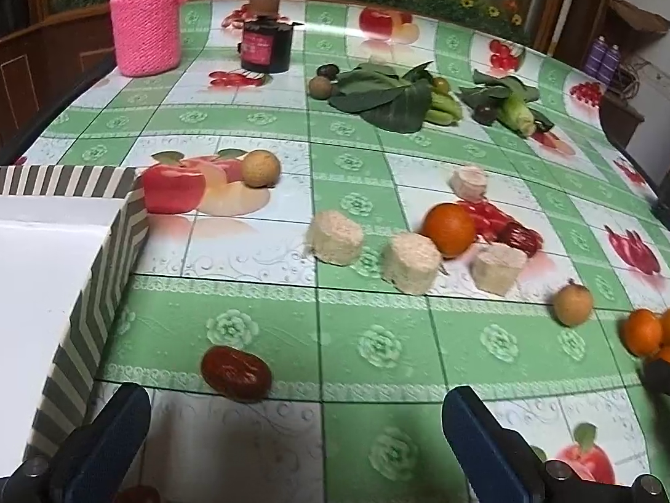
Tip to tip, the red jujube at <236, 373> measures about 0.028 m.
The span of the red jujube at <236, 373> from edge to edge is 0.019 m.
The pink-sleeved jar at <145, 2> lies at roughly 0.280 m from the camera.
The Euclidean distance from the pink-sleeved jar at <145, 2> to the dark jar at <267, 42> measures 0.139 m.
